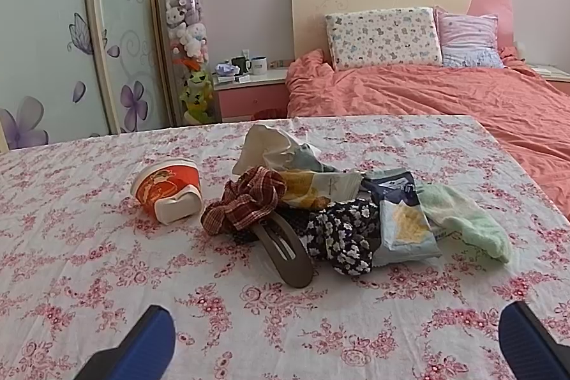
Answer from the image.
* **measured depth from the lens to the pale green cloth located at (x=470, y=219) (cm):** 37.2
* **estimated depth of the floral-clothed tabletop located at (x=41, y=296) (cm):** 30.4
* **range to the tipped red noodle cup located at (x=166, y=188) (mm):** 424
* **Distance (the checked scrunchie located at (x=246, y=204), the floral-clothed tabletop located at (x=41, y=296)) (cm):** 24.1
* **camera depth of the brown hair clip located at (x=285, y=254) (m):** 0.351
